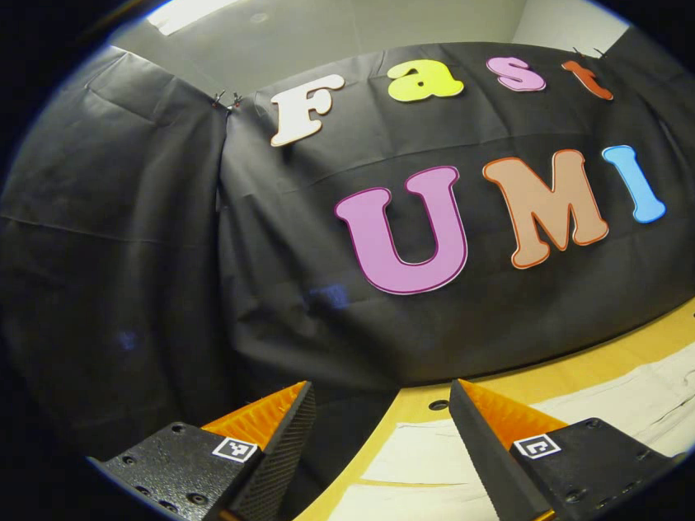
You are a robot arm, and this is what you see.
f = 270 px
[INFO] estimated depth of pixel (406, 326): 0.644 m
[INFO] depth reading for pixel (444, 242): 0.600 m
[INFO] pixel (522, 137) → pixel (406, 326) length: 0.684 m
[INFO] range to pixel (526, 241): 0.531 m
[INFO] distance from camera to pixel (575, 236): 0.481 m
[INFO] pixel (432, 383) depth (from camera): 0.653 m
